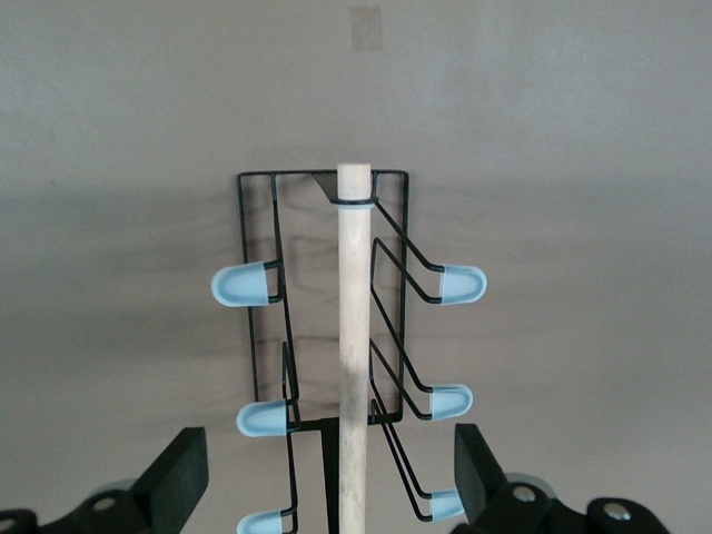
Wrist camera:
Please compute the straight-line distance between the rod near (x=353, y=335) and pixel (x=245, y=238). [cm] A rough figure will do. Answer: Roughly 18 centimetres.
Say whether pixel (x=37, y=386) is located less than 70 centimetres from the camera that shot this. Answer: Yep
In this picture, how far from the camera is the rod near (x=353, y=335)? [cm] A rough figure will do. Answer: Roughly 19 centimetres from the viewpoint.
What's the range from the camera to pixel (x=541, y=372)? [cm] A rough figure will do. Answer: Depth: 42 centimetres.
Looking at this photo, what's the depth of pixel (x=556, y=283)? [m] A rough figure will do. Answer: I'd estimate 0.39 metres.
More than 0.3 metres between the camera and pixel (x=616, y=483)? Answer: Yep
